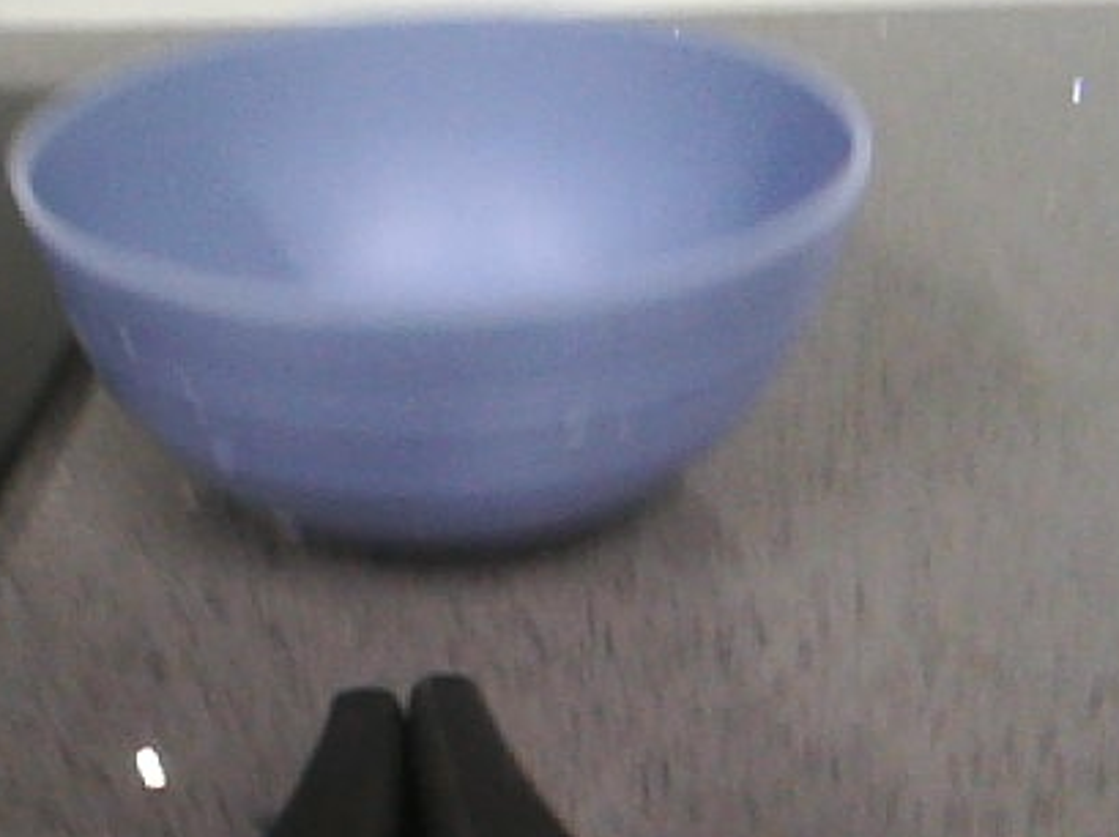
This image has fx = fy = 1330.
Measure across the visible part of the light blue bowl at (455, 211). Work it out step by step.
Actual size: about 11.8 cm
Edge pixels: (58, 281), (822, 281)
Apparent size = 822 - 58 = 764 px
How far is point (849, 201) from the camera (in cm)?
20.6
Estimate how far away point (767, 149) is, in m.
0.265
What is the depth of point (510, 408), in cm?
19.1
